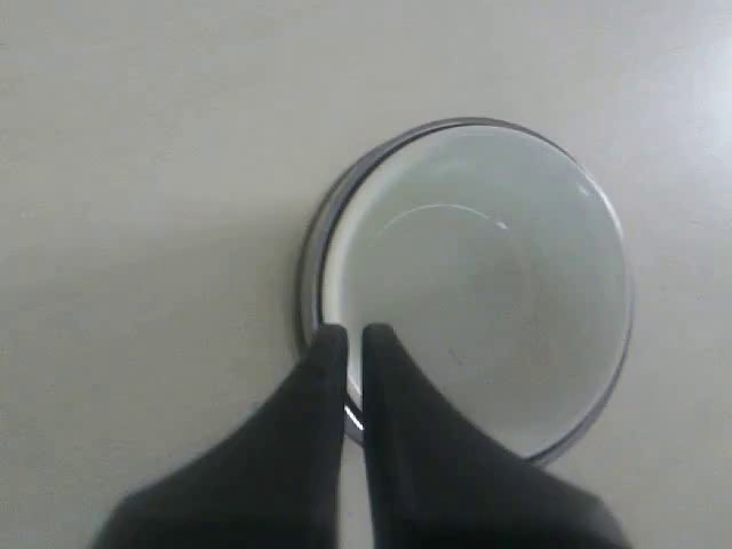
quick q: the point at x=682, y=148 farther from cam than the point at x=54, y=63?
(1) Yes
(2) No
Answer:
(1)
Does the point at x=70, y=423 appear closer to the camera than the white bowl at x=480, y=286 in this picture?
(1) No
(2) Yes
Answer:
(2)
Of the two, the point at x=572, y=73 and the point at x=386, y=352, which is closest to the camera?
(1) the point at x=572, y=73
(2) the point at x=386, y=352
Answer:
(2)
